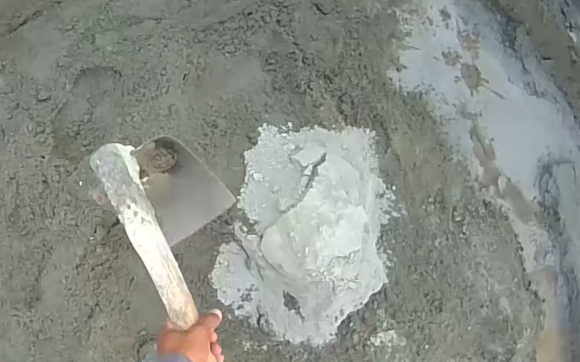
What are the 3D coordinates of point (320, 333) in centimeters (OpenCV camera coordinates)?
(9.3, 38.7, 115.2)

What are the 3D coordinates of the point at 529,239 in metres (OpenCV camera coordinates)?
(0.990, 0.197, 1.670)

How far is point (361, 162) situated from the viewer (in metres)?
1.321

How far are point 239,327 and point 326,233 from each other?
42.2 centimetres

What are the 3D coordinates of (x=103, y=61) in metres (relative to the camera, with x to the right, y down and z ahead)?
(-0.509, -0.352, 1.202)

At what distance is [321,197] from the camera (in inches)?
43.22

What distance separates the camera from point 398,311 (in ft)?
4.035

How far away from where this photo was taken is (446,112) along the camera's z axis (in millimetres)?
1601

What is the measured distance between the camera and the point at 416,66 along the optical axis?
1.611 m

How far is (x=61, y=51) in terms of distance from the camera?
1.246 metres

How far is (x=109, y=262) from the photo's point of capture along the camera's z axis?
3.386 feet

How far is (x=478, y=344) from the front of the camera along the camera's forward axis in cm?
131.8

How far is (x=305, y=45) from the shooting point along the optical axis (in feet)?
4.590
